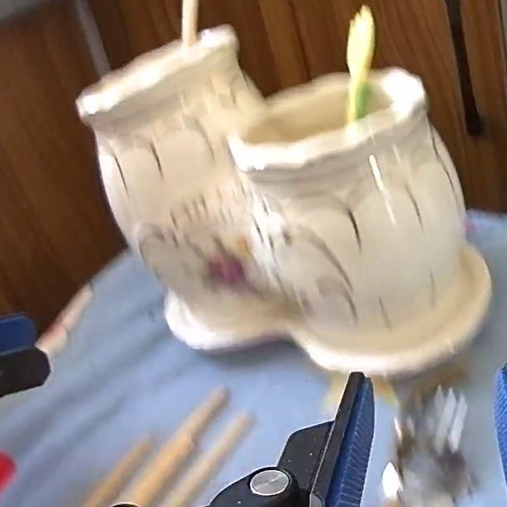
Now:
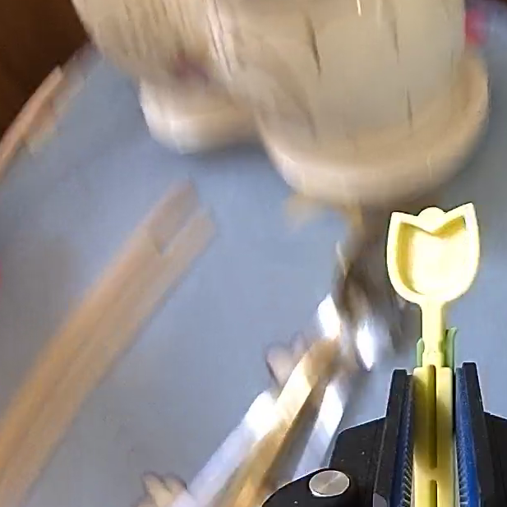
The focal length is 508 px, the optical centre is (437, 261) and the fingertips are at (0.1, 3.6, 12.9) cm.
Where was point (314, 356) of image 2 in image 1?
out of view
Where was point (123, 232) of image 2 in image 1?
[154, 429]
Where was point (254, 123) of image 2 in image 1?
[288, 320]
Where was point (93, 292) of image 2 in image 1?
[127, 487]
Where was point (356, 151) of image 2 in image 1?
[389, 333]
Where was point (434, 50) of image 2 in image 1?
[448, 227]
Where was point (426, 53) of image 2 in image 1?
[443, 229]
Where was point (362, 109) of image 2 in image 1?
[396, 285]
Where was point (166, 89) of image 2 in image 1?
[199, 296]
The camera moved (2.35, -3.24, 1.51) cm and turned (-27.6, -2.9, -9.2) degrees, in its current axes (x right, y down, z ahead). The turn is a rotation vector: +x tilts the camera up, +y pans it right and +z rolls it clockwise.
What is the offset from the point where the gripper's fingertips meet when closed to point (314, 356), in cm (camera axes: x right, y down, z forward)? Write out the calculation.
In image 1: out of view, so can't triangulate
Estimated depth: about 18.0 cm
Right of the camera: about -4.5 cm
Down from the camera: about 3.5 cm
Offset = (right, down, depth) - fingertips = (-4.5, 3.5, 18.0) - (0.1, 3.6, 12.9) = (-4.6, -0.1, 5.1) cm
Between the fingers? no
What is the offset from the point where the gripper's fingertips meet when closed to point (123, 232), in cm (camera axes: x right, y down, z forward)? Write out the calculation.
In image 1: (154, 429)
Lens distortion: too large to triangulate
Estimated depth: about 21.6 cm
Right of the camera: about -15.5 cm
Down from the camera: about -1.4 cm
Offset = (right, down, depth) - fingertips = (-15.5, -1.4, 21.6) - (0.1, 3.6, 12.9) = (-15.6, -5.0, 8.7) cm
Between the fingers? no
